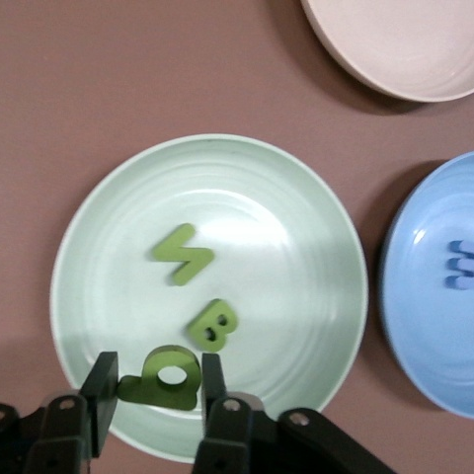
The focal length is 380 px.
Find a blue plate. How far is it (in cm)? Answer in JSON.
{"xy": [439, 252], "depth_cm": 29.0}
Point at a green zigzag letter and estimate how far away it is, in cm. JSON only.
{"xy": [170, 251], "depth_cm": 24.0}
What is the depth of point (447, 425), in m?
0.301
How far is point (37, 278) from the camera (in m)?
0.233
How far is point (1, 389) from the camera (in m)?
0.228
